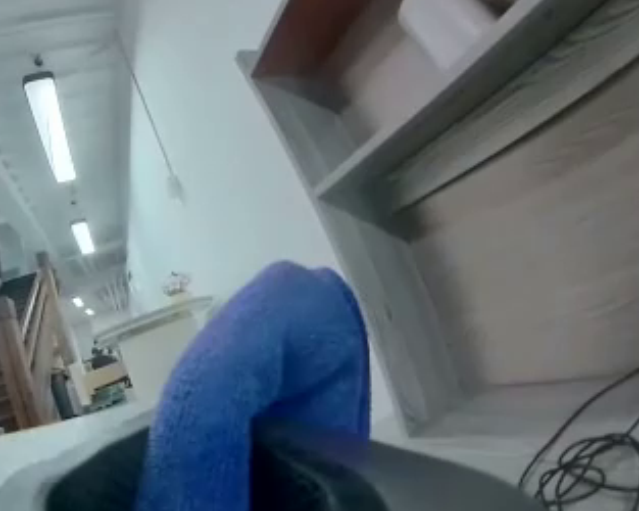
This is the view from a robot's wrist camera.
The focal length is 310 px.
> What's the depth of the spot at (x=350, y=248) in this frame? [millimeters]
Estimated at 413 millimeters.
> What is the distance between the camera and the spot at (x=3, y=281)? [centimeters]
Maybe 256 centimeters.
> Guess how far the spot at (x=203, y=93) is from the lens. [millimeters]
Roughly 914 millimeters from the viewpoint.
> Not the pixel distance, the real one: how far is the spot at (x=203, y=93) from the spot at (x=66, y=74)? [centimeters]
I get 165 centimeters.
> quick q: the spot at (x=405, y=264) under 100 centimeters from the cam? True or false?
True.
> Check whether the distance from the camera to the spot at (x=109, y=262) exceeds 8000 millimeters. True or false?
False.
